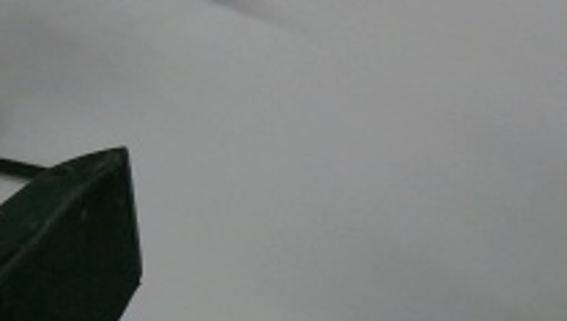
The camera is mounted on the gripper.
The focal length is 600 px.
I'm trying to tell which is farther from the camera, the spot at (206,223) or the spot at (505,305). The spot at (206,223)
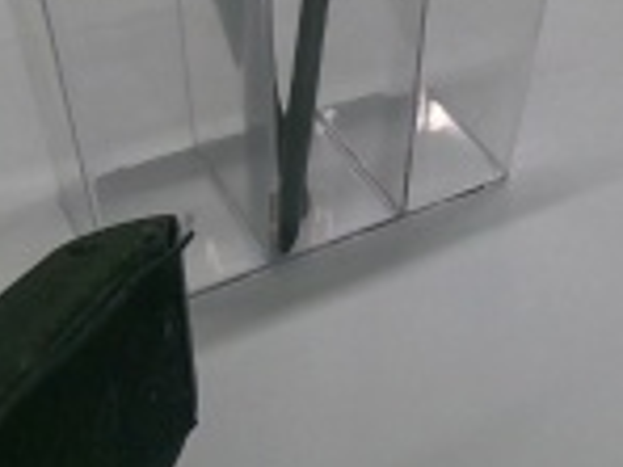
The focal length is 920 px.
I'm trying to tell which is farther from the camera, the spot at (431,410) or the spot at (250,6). The spot at (431,410)
